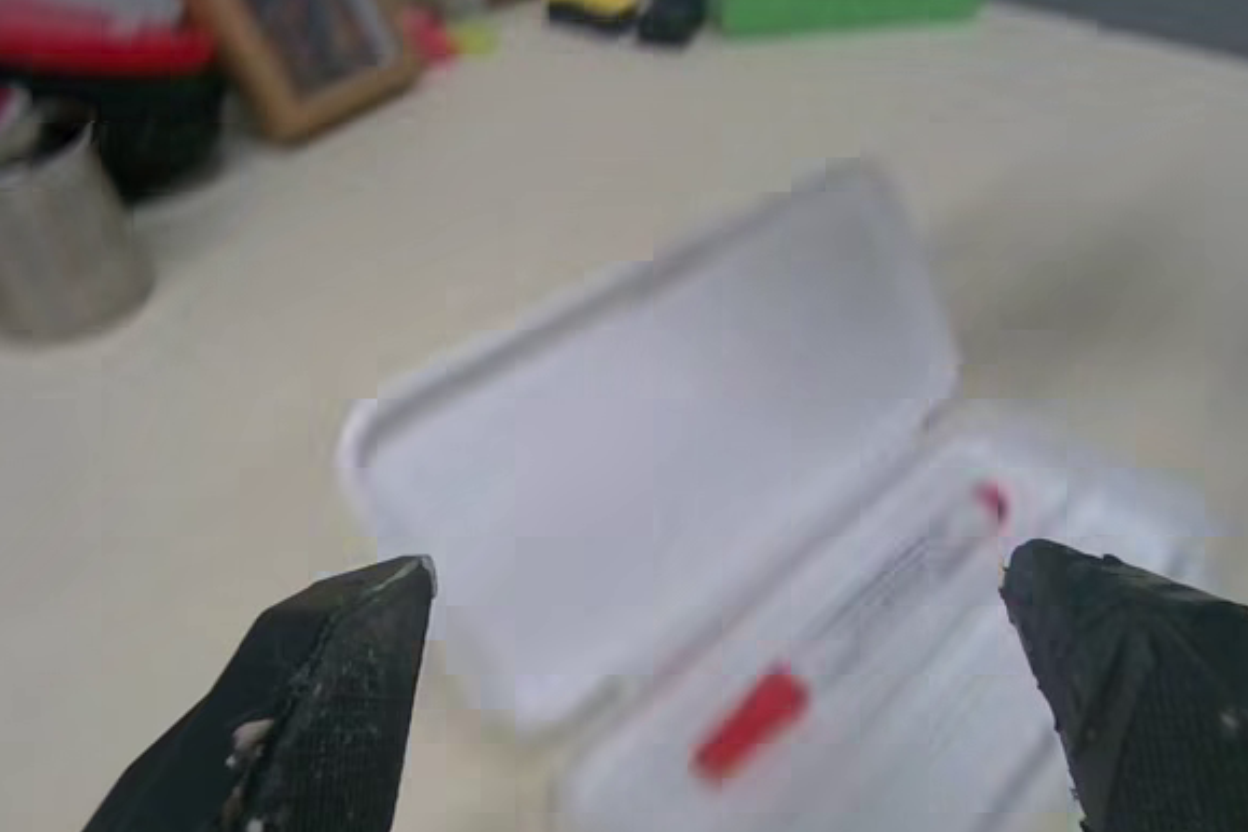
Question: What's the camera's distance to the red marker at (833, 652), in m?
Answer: It's 0.238 m away.

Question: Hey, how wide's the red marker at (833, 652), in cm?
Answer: 1.7 cm, roughly.

